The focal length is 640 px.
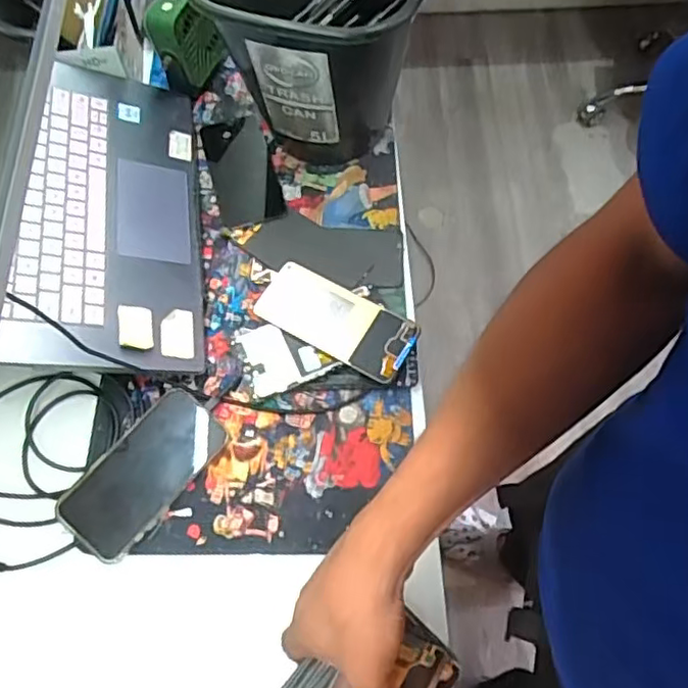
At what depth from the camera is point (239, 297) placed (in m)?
0.657

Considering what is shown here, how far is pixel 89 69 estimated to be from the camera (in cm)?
69.2

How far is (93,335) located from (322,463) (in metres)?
0.235

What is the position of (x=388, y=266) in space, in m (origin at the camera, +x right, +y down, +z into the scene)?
(0.047, -0.081, 0.671)

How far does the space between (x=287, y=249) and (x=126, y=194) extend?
17.6 centimetres

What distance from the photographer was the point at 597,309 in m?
0.337

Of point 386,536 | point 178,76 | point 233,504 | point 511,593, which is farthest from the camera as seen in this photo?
point 511,593

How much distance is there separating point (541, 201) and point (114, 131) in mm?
1384

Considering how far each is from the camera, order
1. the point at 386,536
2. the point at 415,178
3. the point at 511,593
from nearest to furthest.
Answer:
1. the point at 386,536
2. the point at 511,593
3. the point at 415,178

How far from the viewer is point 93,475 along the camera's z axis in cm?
55.7

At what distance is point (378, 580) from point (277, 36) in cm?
43.3

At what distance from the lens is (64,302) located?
0.568 m

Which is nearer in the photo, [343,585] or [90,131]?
[343,585]

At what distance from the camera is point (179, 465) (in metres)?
0.574

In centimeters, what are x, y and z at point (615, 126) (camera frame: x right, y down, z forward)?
(74.9, -60.3, 175.1)

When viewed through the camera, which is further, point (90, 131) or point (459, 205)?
point (459, 205)

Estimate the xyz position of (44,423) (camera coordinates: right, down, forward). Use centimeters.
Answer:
(-28.1, 7.4, 60.0)

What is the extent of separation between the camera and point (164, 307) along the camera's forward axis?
61.6 centimetres

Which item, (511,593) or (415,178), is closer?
(511,593)

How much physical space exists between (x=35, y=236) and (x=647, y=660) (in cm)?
56.2

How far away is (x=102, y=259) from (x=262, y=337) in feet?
0.555

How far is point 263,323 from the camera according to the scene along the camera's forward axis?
628 mm

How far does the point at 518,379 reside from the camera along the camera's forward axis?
356 millimetres
